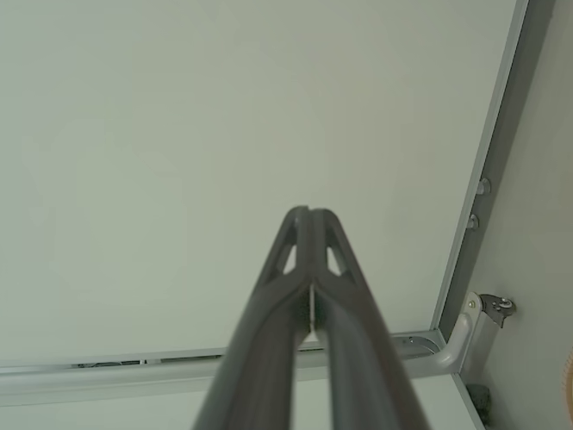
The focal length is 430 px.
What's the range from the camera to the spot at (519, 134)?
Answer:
Approximately 767 mm.
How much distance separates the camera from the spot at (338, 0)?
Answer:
Approximately 609 mm.
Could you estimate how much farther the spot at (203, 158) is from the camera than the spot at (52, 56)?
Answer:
Approximately 120 mm.
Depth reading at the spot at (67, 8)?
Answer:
Approximately 594 mm.
